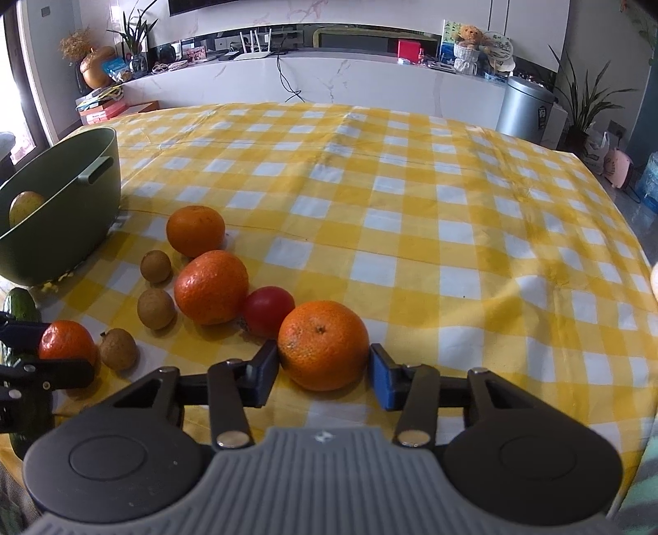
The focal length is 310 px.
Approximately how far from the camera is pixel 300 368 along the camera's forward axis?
12.8cm

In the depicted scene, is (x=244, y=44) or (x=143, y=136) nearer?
(x=143, y=136)

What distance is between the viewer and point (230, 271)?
16.7 cm

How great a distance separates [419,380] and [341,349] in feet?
0.150

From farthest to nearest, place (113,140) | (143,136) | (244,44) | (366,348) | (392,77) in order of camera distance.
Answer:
(244,44) → (392,77) → (143,136) → (113,140) → (366,348)

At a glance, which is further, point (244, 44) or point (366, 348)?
point (244, 44)

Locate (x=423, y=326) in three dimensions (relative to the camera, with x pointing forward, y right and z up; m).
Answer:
(0.180, 0.060, -0.030)

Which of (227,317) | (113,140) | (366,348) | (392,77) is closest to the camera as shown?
(366,348)

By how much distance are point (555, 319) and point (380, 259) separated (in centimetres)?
14.3

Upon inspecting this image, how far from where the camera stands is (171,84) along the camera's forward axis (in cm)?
146.9

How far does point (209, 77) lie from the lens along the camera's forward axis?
142.1 cm

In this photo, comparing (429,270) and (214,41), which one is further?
(214,41)

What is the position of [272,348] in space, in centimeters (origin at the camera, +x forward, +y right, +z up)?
(13.0, -2.3, -3.1)

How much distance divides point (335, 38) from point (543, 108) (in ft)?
3.874

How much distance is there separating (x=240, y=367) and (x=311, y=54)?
1713 millimetres

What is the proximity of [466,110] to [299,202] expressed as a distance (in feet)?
4.937

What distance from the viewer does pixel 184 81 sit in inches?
57.10

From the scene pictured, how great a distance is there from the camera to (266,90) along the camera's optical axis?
145.2cm

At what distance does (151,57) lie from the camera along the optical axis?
59.59 inches

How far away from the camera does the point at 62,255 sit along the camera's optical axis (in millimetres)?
185

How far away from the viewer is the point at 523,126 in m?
1.066

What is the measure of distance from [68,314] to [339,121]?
1.279 ft

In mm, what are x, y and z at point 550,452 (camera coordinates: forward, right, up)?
(42, 46, -36)
